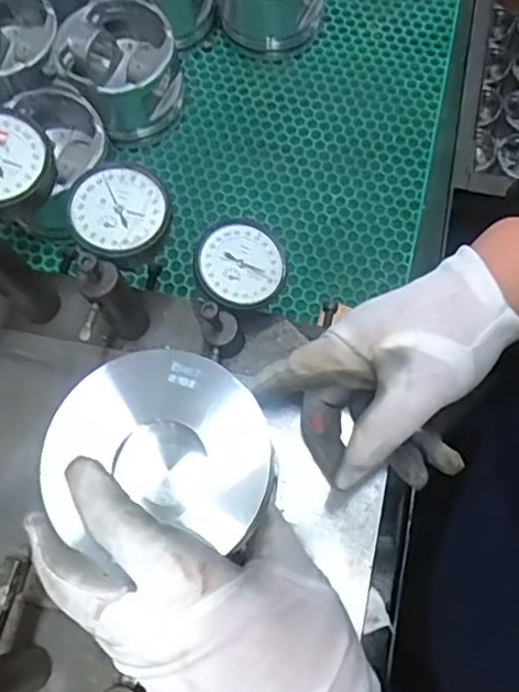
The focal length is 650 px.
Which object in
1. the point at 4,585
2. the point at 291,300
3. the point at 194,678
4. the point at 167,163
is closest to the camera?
the point at 194,678

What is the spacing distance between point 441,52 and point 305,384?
48.1 cm

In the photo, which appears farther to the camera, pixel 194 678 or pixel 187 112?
pixel 187 112

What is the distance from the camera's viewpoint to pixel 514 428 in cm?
30.1

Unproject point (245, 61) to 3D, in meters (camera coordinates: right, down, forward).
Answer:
(-0.014, -0.288, 0.648)

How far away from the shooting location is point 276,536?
291mm

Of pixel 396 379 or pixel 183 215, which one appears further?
pixel 183 215

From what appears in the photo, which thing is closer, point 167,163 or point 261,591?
point 261,591

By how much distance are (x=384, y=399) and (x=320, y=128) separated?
39.5 cm

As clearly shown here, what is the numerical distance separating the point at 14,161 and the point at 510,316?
0.832 ft

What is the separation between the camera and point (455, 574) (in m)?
0.30

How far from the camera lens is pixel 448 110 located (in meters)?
0.65

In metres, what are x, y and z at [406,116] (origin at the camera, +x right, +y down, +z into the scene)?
(0.143, -0.223, 0.619)

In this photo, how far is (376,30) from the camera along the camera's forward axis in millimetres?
672

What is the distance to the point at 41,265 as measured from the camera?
18.47 inches

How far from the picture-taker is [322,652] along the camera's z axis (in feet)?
0.84

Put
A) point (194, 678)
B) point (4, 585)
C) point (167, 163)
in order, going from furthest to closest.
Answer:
point (167, 163) > point (4, 585) > point (194, 678)

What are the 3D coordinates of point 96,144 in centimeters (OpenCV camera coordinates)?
(-13.1, -16.1, 51.9)

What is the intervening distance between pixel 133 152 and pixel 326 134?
18.3 cm

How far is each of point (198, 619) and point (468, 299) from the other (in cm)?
18.3

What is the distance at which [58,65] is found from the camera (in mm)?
558

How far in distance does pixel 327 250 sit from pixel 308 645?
0.37 m

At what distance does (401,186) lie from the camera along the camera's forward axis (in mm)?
589
